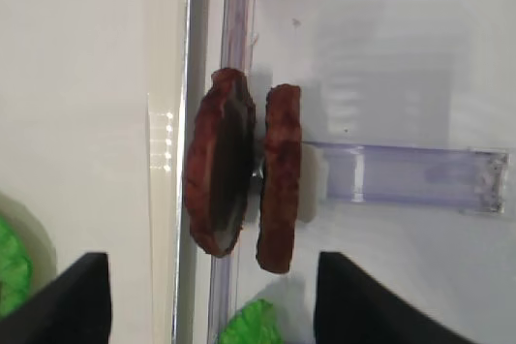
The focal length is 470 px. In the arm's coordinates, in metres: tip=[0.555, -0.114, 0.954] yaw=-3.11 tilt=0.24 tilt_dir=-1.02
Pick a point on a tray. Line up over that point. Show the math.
Tray: at (399, 55)
Where the gripper would land: (238, 196)
Gap right in the image ≈ 0.086 m
Gap up in the image ≈ 0.074 m
Image right, in the arm's axes = (cos(yaw), sin(yaw)) = (cos(-3.11), sin(-3.11)) = (-1.000, -0.032)
Image up, in the arm's axes = (-sin(yaw), cos(yaw)) = (0.032, -1.000)
Move = gap right × image right + gap up × image up = 0.086 × (-1.000, -0.032) + 0.074 × (0.032, -1.000) = (-0.084, -0.077) m
Target = tip + move = (0.555, -0.114) + (-0.084, -0.077) = (0.471, -0.191) m
Distance to move = √((-0.084)² + (-0.077)²) = 0.114 m
Lined up to begin with (within 0.02 m)? 0.114 ≥ 0.02, so no
